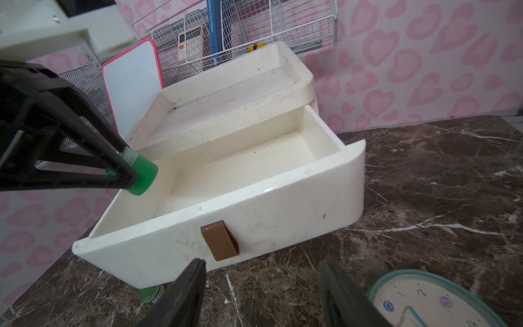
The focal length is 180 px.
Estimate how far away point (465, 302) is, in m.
0.198
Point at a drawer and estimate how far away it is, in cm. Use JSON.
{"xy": [274, 178], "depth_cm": 14.2}
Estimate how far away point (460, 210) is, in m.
0.292
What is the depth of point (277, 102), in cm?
21.4
